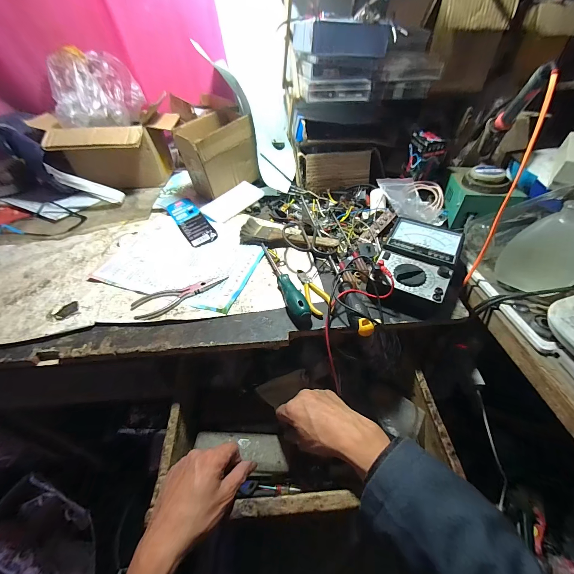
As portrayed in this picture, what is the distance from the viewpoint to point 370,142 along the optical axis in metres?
0.61

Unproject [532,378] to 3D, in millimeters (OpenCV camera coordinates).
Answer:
(316, 118, 365)

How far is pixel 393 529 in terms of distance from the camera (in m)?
0.30

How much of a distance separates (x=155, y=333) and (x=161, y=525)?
0.752 feet

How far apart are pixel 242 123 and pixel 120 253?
0.36 metres

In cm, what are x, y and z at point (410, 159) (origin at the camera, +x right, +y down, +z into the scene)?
(25.0, -25.9, 57.5)

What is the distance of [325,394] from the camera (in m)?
0.42

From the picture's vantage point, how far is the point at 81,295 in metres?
0.48

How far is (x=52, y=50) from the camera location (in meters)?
0.62

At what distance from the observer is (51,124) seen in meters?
0.66

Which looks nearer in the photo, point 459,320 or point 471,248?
point 459,320

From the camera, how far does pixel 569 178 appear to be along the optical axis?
0.50 m

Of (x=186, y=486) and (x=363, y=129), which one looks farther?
(x=363, y=129)

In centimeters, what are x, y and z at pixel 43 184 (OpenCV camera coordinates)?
(-60.5, -25.5, 70.4)

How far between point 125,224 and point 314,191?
42.8 centimetres

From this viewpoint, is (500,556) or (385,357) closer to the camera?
(500,556)

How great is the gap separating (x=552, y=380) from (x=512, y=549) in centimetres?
18.6

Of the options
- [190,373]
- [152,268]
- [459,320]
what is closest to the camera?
[459,320]

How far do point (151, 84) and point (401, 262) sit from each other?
29.63 inches

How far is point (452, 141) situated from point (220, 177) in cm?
51.0

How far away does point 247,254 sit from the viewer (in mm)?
535

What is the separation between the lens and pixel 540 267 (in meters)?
0.40

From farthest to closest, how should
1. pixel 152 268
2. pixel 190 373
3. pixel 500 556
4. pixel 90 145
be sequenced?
pixel 90 145, pixel 152 268, pixel 190 373, pixel 500 556
